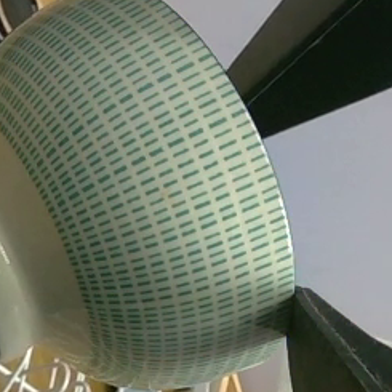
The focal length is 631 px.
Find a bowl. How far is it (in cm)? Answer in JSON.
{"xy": [135, 186], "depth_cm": 12.5}
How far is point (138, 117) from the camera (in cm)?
12.5
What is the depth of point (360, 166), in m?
0.654
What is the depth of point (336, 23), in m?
0.131
